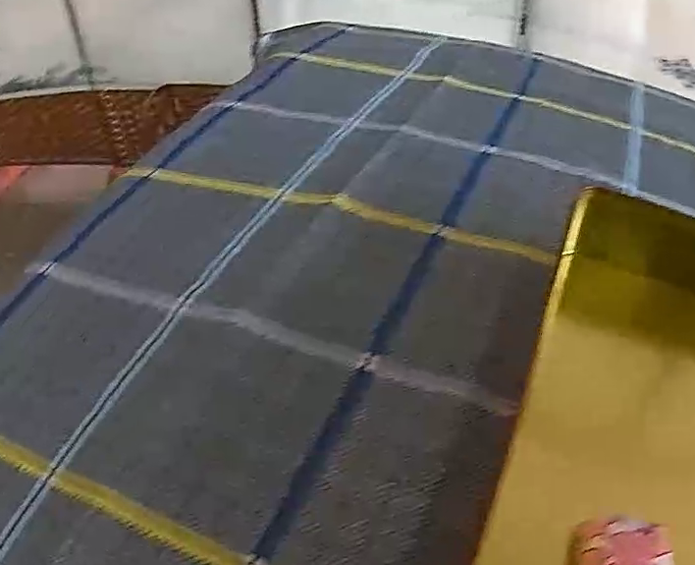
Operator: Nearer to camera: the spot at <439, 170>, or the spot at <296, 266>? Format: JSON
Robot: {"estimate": "spot at <296, 266>"}
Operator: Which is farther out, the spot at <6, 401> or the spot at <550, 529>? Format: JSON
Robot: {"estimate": "spot at <6, 401>"}
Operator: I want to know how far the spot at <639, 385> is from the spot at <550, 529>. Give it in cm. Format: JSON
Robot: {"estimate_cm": 9.4}
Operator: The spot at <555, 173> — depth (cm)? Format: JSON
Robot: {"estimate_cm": 39.9}
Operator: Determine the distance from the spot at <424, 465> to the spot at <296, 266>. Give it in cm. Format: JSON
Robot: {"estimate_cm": 13.7}
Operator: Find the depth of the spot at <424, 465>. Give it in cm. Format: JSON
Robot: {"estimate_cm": 23.3}
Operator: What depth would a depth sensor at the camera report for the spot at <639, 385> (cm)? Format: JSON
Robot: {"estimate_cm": 26.3}
